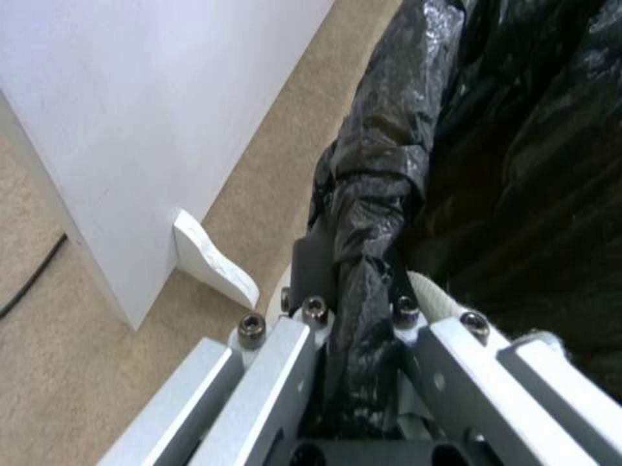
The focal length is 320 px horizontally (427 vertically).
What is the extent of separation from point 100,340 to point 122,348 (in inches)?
1.25

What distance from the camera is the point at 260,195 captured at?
619 millimetres

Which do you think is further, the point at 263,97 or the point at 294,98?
the point at 294,98

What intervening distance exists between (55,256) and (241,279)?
28.8 centimetres

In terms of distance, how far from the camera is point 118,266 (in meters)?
0.350

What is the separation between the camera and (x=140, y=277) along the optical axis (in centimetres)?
40.5

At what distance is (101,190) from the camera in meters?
0.278

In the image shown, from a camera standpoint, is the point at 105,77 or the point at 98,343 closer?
the point at 105,77

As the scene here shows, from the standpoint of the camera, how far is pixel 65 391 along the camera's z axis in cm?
42.4

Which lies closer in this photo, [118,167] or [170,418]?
[170,418]

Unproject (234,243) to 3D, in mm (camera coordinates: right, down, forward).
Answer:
(-133, 16, 567)

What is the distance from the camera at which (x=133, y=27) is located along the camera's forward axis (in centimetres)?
24.7

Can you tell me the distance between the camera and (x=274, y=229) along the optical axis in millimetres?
603

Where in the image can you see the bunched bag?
(363, 258)

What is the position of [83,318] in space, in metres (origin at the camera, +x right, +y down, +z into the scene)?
(-0.331, 0.096, 0.464)

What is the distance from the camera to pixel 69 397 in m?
0.423

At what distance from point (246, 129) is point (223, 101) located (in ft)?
0.482

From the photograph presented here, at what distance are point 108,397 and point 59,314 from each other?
120mm
